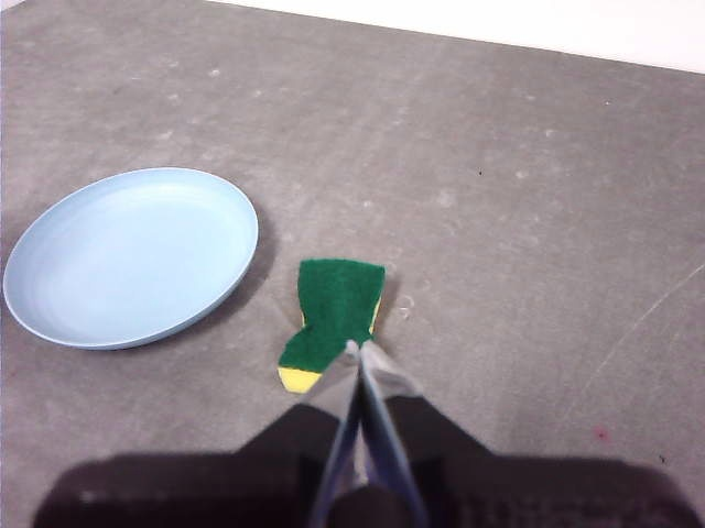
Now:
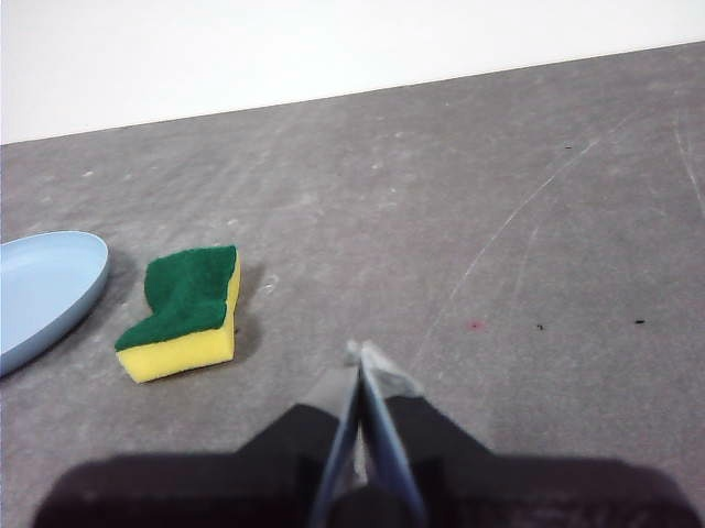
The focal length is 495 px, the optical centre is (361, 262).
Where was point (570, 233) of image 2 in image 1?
out of view
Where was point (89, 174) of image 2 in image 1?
[216, 73]
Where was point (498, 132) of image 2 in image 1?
[658, 171]
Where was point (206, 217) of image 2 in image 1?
[341, 187]
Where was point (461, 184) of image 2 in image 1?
[609, 237]
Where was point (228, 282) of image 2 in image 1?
[375, 308]
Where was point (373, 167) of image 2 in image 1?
[518, 176]
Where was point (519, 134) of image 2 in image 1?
[681, 184]
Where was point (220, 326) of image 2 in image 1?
hidden
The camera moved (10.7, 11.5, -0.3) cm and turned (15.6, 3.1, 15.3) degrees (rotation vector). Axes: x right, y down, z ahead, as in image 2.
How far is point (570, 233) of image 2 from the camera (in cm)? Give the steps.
Same point in image 1: out of view, so can't triangulate
Depth ≈ 35.8 cm
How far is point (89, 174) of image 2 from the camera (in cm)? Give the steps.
Same point in image 1: (216, 73)
Lens distortion: small
Corrected for the turn = (216, 73) rotated by (-15.6, -3.1, -15.3) degrees = (169, 258)
Shift in y = 258 - 174 = 84 px
Pixels from centre = 258 - 262 = -4 px
Depth = (focal length · move down - pixels from centre · move ahead) / shift = (495 · 11.5 - (-4) · (-0.3)) / 84 = (5692.5 - 1.2) / 84 = 5691.3 / 84 = 67.8 cm
